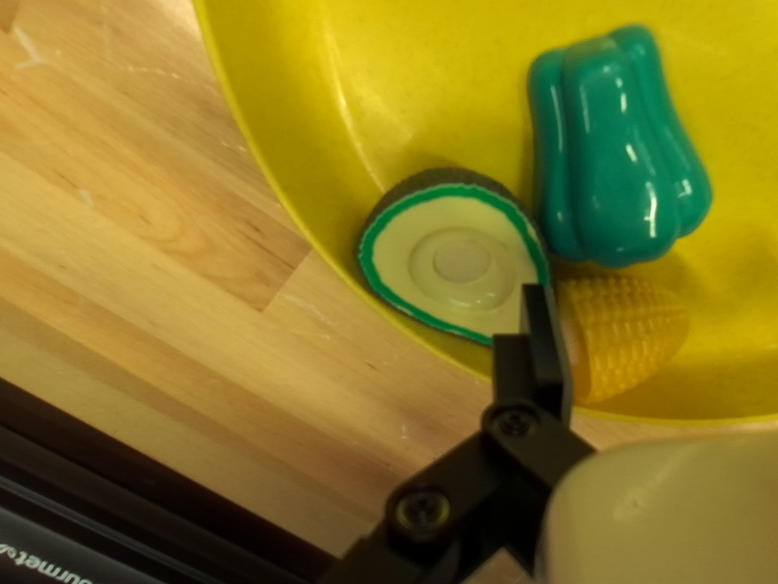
Q: How wide is the teal toy bell pepper at (623, 188) from the gripper's point of view? Reply in plain English.
A: The real-world width of the teal toy bell pepper at (623, 188) is close to 0.038 m.
Q: Report the longest visible dimension of the teal toy bell pepper at (623, 188). Reply in plain English.
A: The length of the teal toy bell pepper at (623, 188) is about 0.056 m.
Q: Find the distance between the teal toy bell pepper at (623, 188) and the camera. Reply in plain English.
A: Relative to the camera, the teal toy bell pepper at (623, 188) sits at a depth of 0.146 m.
